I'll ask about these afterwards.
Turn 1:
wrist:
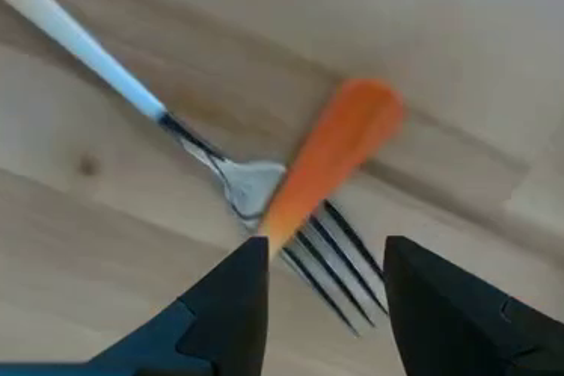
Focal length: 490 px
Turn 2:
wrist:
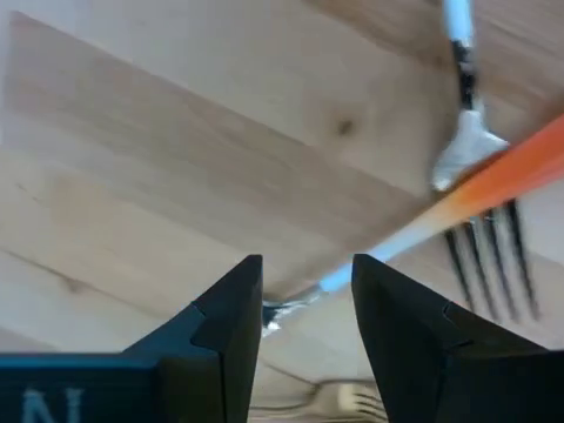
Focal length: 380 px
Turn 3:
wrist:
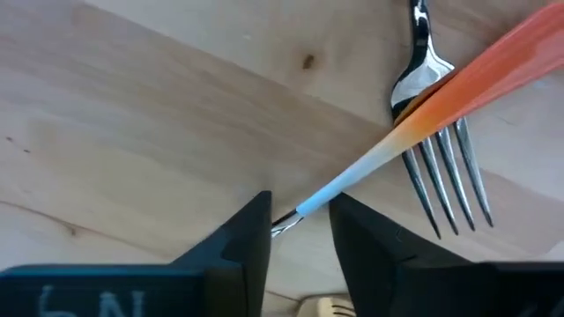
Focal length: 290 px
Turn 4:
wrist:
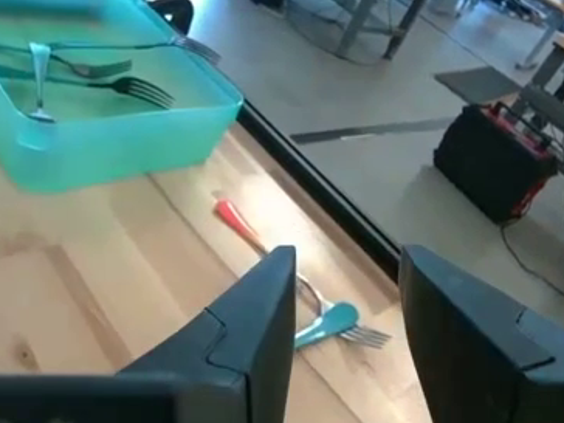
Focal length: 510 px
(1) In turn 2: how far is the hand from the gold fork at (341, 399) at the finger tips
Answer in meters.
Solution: Around 0.090 m
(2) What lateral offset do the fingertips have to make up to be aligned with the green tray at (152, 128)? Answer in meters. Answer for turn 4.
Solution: Left: 0.129 m
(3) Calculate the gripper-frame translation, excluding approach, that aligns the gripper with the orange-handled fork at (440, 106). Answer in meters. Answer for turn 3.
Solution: Right: 0.035 m, then up: 0.040 m
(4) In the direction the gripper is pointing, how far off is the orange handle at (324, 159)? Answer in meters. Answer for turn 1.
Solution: Around 0.029 m
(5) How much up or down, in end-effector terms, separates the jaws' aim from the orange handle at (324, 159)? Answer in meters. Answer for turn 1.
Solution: Up: 0.014 m
